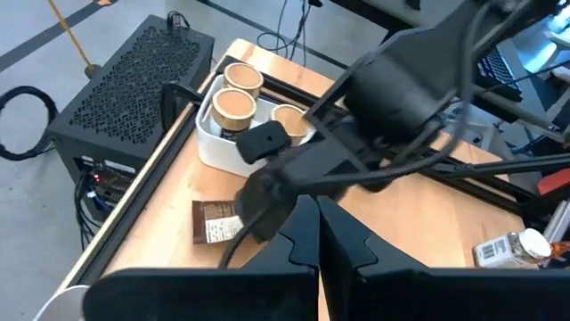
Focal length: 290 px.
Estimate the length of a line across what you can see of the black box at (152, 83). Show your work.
Physical size ~ 62.1 cm
Opposite edges: (70, 174), (198, 33)
Size in pixels = sqrt((198 - 70)**2 + (174 - 33)**2) = 190 px
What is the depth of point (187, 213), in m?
0.400
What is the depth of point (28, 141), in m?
1.152
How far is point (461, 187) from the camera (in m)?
0.618
